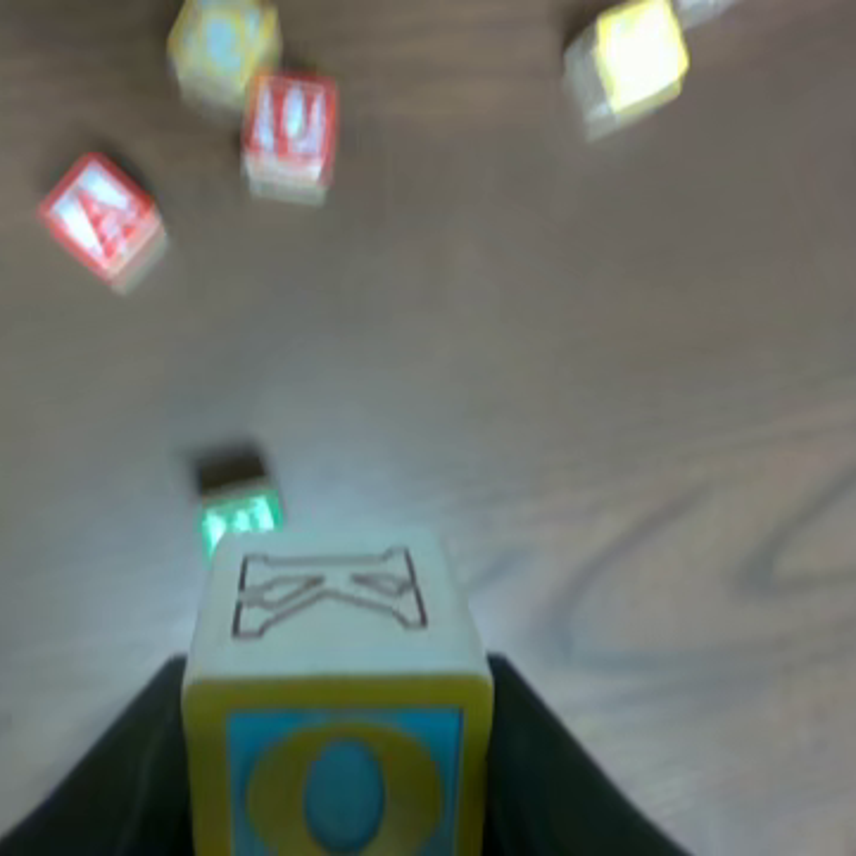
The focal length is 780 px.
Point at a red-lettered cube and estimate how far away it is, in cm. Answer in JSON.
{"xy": [103, 217], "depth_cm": 26.9}
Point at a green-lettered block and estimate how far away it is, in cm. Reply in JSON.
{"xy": [238, 512], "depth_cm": 28.2}
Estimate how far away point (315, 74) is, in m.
0.302
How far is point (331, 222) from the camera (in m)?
0.307
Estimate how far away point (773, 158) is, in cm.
32.5
